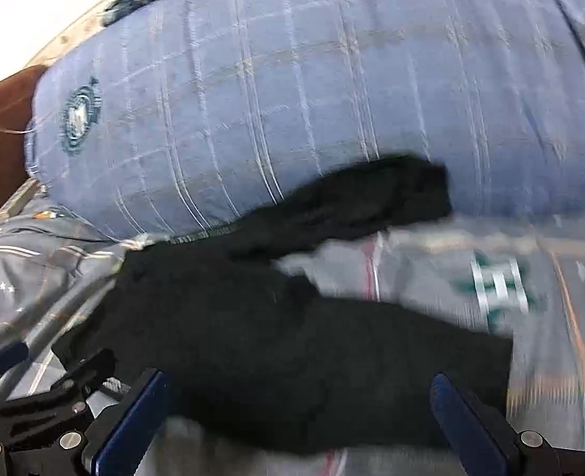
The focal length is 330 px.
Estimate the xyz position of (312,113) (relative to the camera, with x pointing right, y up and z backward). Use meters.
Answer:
(0.028, 0.183, -0.450)

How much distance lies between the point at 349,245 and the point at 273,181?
169mm

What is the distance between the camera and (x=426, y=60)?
1.245ft

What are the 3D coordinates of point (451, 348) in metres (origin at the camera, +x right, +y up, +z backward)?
(0.137, -0.091, -0.243)

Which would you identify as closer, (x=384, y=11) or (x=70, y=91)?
(x=384, y=11)

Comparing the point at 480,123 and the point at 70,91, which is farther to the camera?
the point at 70,91

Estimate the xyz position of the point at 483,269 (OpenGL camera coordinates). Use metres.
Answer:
(0.214, -0.030, -0.318)

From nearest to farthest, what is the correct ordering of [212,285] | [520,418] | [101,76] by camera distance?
[520,418] < [212,285] < [101,76]

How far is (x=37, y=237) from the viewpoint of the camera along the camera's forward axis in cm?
56.5

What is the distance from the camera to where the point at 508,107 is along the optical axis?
14.21 inches

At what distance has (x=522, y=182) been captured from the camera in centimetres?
39.1

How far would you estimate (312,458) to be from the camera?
8.35 inches

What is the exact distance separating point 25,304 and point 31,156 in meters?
0.428

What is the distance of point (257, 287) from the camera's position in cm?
34.0

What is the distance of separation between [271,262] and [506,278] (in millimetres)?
276

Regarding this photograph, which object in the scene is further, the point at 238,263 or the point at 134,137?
the point at 134,137

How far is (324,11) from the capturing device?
0.396 metres

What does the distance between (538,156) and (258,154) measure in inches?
16.87

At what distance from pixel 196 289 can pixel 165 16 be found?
489 mm

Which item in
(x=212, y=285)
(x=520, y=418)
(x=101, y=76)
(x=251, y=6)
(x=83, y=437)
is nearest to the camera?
(x=83, y=437)

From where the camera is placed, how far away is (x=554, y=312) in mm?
242

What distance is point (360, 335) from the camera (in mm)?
279

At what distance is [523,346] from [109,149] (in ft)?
2.360
